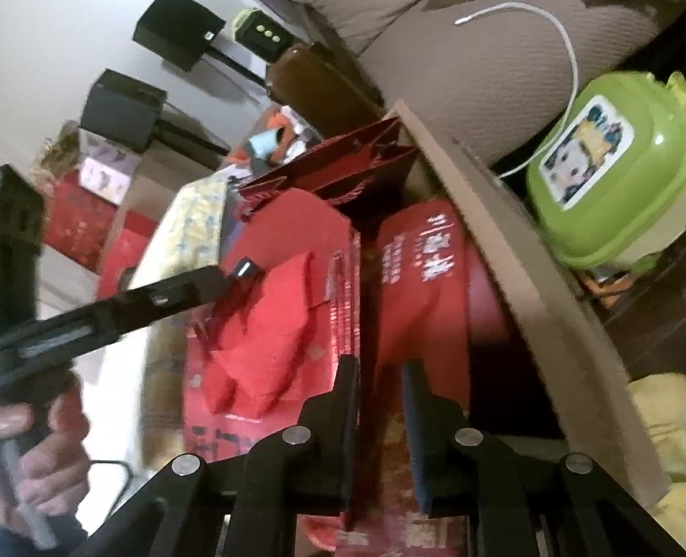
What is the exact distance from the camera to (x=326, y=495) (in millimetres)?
67

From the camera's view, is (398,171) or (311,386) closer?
(311,386)

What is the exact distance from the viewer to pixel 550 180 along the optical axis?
0.41 metres

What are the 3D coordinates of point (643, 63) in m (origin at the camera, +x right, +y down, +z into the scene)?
(0.435, -0.321, 0.324)

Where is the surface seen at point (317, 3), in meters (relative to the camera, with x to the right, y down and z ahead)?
(-0.072, -0.608, 0.638)

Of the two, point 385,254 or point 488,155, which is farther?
point 488,155

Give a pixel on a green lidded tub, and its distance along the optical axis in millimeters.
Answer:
(616, 175), 311 millimeters

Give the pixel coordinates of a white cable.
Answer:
[571, 55]

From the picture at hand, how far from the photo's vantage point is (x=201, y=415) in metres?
0.21

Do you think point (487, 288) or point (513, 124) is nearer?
point (487, 288)

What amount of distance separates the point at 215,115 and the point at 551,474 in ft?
4.29

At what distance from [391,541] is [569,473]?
0.09 metres

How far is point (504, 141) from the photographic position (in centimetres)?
42.7

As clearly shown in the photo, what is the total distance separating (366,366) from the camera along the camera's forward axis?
18.3 cm

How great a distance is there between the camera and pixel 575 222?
37.4 centimetres

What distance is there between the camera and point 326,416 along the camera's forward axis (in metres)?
0.09

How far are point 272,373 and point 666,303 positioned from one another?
0.64 meters

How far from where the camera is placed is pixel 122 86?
75.1cm
